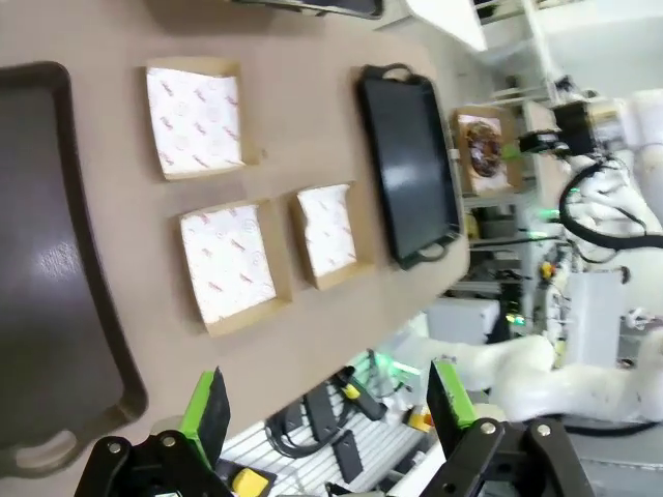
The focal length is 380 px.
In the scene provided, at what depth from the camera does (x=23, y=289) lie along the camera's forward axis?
0.281 meters

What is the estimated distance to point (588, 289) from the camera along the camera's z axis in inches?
77.45

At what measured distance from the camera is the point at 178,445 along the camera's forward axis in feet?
0.284

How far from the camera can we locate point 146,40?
367 millimetres

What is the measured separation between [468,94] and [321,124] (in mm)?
2995

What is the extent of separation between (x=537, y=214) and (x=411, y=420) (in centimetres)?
181.8

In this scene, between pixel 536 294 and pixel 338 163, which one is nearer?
pixel 338 163

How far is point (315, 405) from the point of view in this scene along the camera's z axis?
2.432 feet

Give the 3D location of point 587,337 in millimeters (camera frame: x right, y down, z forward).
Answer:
(1611, 524, 1929)

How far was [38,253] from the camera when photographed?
294 mm

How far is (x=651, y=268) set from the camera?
2.525m

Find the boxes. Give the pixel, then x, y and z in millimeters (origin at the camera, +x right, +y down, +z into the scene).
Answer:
(233, 265), at (-124, 15, 466)

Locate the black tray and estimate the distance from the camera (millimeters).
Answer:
(409, 166), 744 millimeters

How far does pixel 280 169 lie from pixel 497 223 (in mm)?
2051

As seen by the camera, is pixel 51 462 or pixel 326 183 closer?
pixel 51 462

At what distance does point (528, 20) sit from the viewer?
261.1 centimetres

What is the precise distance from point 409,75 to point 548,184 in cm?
158.5

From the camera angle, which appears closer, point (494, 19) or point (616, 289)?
point (616, 289)

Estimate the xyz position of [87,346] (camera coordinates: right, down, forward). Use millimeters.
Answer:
(-257, 98, 329)
